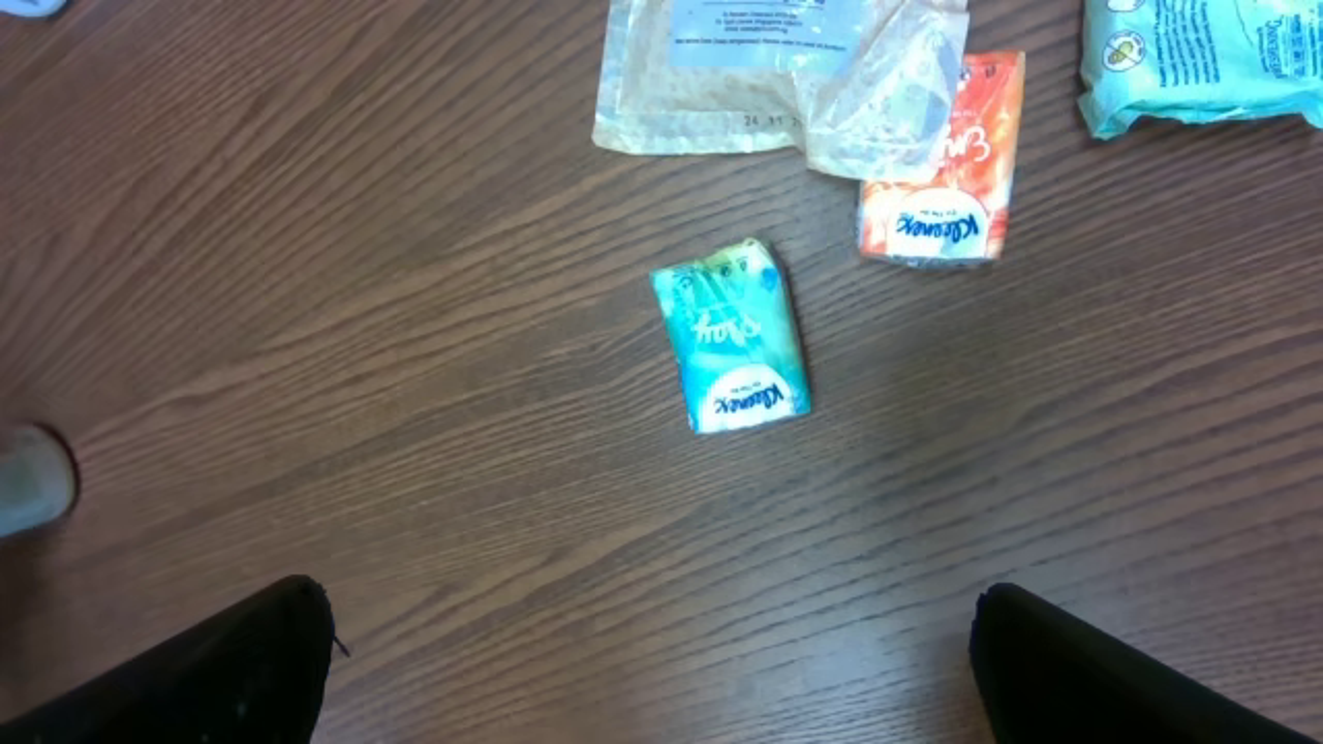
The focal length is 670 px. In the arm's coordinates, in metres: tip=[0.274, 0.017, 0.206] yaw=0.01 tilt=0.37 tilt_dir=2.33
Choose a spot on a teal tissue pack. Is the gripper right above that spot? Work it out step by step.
Teal tissue pack: pixel (724, 296)
Where the gripper would land: (774, 383)
Offset right in the image ≈ -0.021 m
Offset up in the image ≈ 0.035 m
Image right, in the arm's axes = (cos(yaw), sin(yaw)) = (cos(0.01), sin(0.01)) = (1.000, 0.010)
Image up, in the arm's axes = (-sin(yaw), cos(yaw)) = (-0.010, 1.000)
Move = offset right × image right + offset up × image up = -0.021 × (1.000, 0.010) + 0.035 × (-0.010, 1.000) = (-0.021, 0.035) m
Target = tip + move = (0.274, 0.017) + (-0.021, 0.035) = (0.253, 0.052) m
Length of the move = √((-0.021)² + 0.035²) = 0.041 m
Lined up (within 0.02 m)? 0.041 ≥ 0.02, so no
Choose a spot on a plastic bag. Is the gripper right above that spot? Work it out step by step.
Plastic bag: pixel (819, 75)
Where the gripper would land: (774, 383)
Offset right in the image ≈ 0.012 m
Offset up in the image ≈ 0.118 m
Image right, in the arm's axes = (cos(yaw), sin(yaw)) = (cos(0.01), sin(0.01)) = (1.000, 0.010)
Image up, in the arm's axes = (-sin(yaw), cos(yaw)) = (-0.010, 1.000)
Move = offset right × image right + offset up × image up = 0.012 × (1.000, 0.010) + 0.118 × (-0.010, 1.000) = (0.011, 0.118) m
Target = tip + move = (0.274, 0.017) + (0.011, 0.118) = (0.285, 0.135) m
Length of the move = √(0.011² + 0.118²) = 0.119 m
Lined up (within 0.02 m)? 0.119 ≥ 0.02, so no
